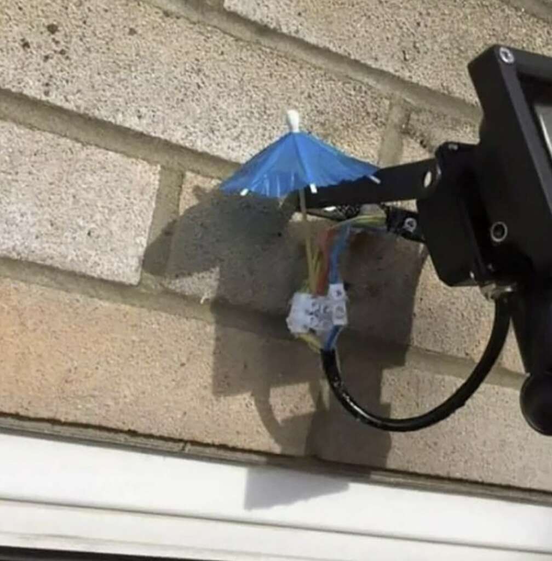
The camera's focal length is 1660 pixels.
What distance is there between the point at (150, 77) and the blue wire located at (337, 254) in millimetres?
~146 millimetres
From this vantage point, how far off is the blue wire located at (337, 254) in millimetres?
~950 millimetres
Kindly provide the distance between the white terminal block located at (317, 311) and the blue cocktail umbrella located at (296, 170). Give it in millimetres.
~90 millimetres
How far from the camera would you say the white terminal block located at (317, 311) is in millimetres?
~924 millimetres
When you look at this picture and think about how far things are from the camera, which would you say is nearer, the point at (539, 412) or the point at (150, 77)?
the point at (539, 412)
